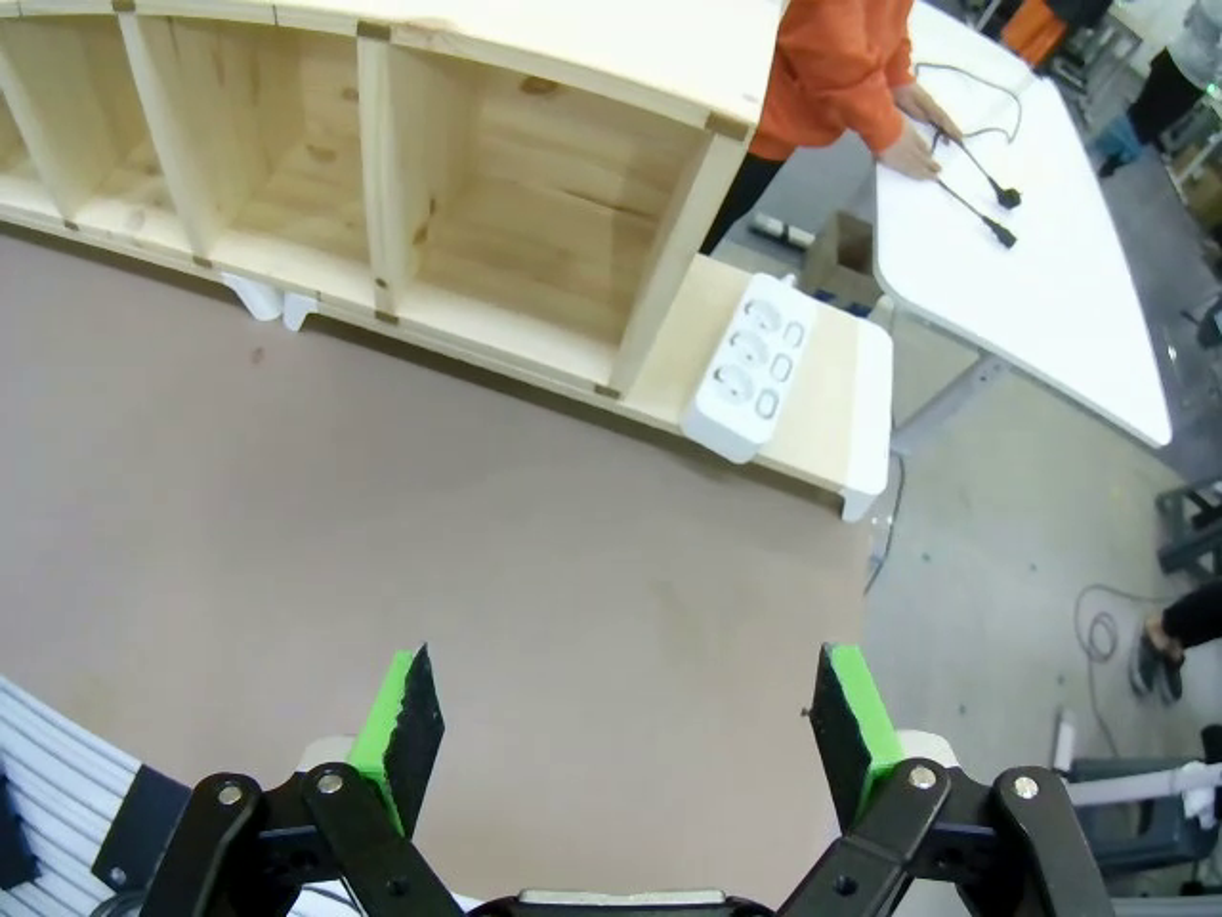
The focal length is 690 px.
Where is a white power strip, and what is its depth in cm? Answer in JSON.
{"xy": [732, 415], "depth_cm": 53.1}
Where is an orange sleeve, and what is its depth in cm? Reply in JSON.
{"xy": [825, 39], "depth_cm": 73.0}
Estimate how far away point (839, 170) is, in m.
2.37
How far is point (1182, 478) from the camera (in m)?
2.23
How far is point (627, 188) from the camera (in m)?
0.58
